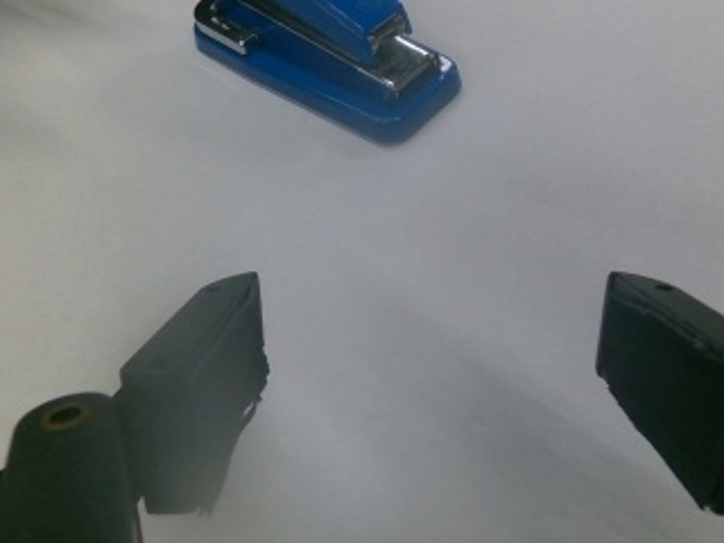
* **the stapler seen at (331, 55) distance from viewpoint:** 197mm
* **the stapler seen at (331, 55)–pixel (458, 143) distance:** 62mm
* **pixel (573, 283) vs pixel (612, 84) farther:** pixel (612, 84)
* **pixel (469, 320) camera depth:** 152mm
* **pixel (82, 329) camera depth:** 171mm
